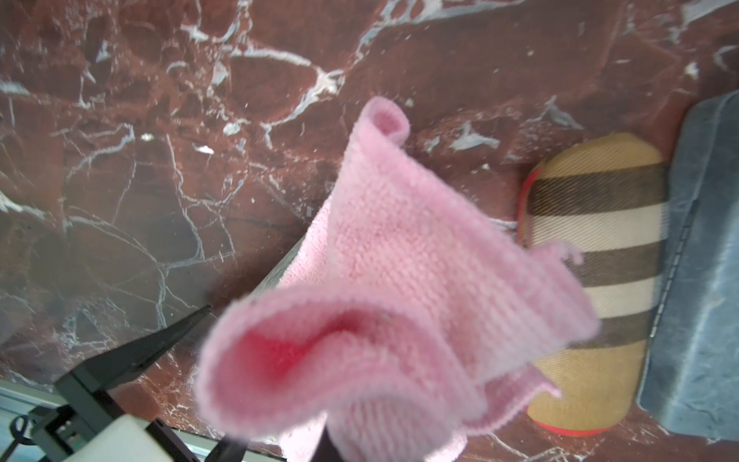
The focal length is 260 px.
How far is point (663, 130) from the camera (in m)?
0.132
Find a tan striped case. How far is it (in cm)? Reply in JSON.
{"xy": [594, 196], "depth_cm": 11.5}
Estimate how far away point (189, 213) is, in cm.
21.0
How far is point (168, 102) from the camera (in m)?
0.185
